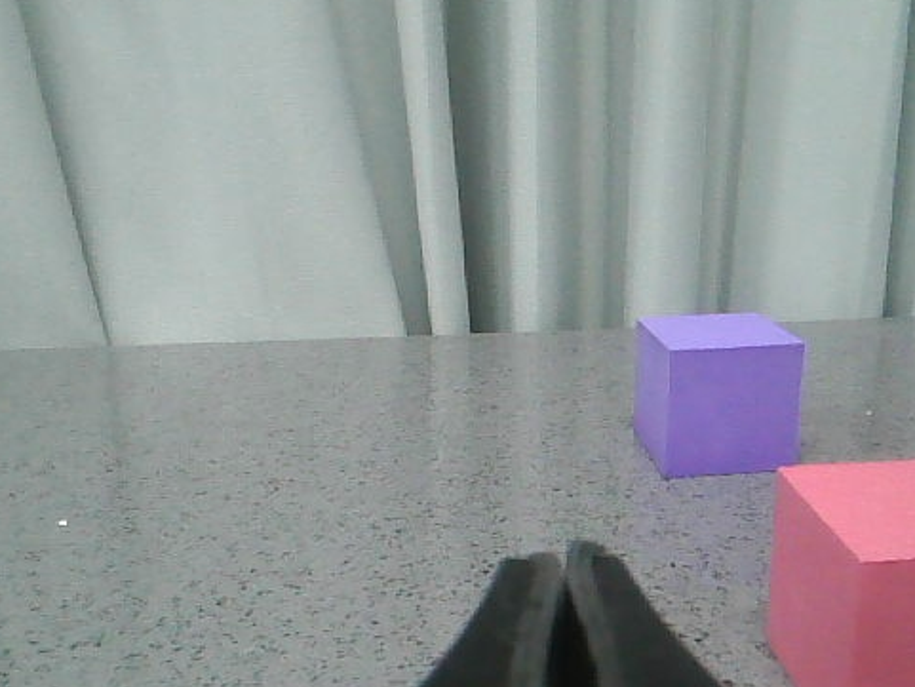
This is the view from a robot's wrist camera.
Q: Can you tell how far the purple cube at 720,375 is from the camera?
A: The depth of the purple cube at 720,375 is 400 millimetres.
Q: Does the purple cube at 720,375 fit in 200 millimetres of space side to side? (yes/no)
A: yes
